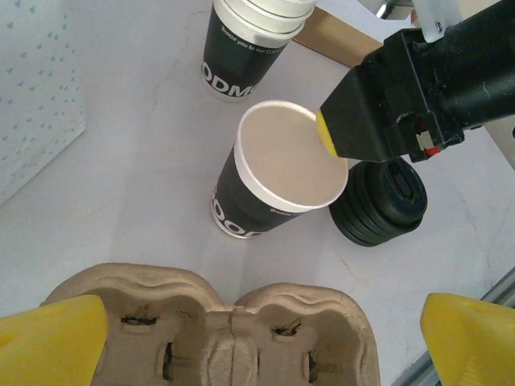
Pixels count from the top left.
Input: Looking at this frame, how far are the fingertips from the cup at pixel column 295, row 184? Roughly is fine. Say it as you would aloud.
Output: five inches
